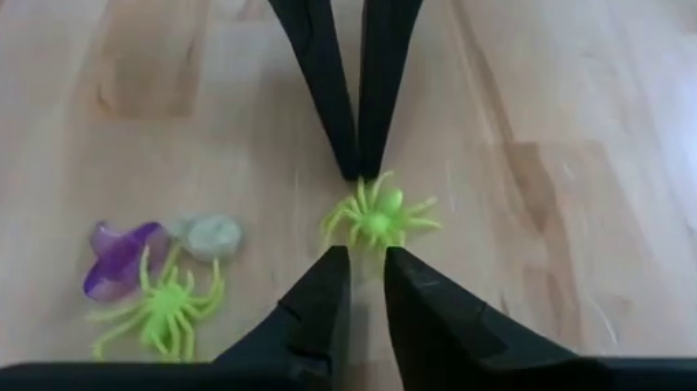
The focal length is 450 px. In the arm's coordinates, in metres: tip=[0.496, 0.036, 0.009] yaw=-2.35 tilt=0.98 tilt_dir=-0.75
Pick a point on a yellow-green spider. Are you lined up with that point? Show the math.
Yellow-green spider: at (378, 215)
Where the gripper would land if lowered straight down: (376, 284)
Gap right in the picture ≈ 0.001 m
Gap up in the picture ≈ 0.019 m
Picture right, in the arm's axes = (cos(yaw), sin(yaw)) = (cos(-2.35), sin(-2.35)) = (-0.703, -0.711)
Picture up, in the arm's axes = (-sin(yaw), cos(yaw)) = (0.711, -0.703)
Move = gap right × picture right + gap up × picture up = 0.001 × (-0.703, -0.711) + 0.019 × (0.711, -0.703) = (0.013, -0.014) m
Goal = tip + move = (0.496, 0.036) + (0.013, -0.014) = (0.509, 0.022) m
Length of the move = √(0.013² + (-0.014)²) = 0.019 m
Lined up (within 0.02 m)? 0.019 < 0.02, so yes
